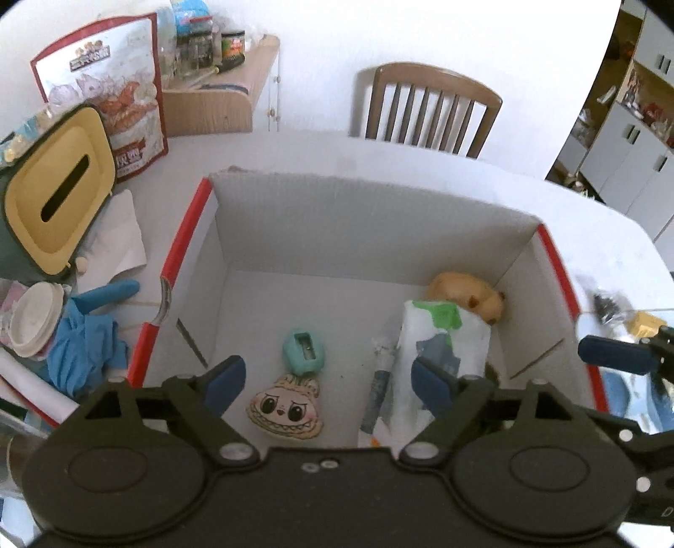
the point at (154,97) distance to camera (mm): 311
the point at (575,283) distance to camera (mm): 348
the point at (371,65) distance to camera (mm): 866
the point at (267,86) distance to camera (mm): 605
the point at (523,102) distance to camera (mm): 934
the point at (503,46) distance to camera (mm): 751
